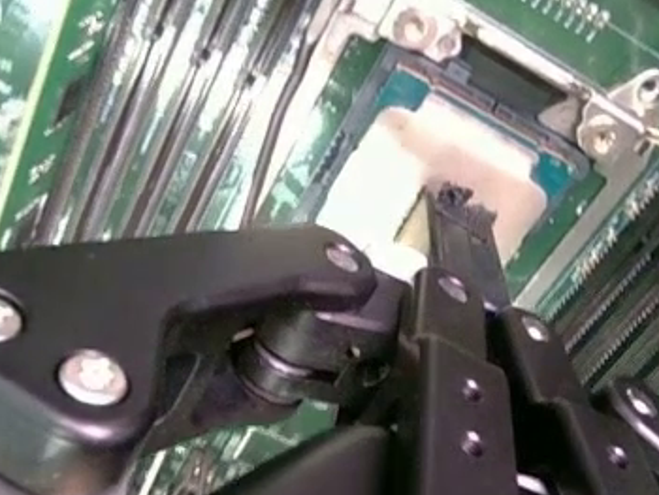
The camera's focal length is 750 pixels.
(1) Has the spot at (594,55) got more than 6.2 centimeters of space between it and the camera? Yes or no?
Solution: yes
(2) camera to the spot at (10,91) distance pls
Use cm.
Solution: 16.9
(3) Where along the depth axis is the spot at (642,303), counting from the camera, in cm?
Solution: 17.9
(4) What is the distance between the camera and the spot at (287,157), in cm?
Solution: 16.8
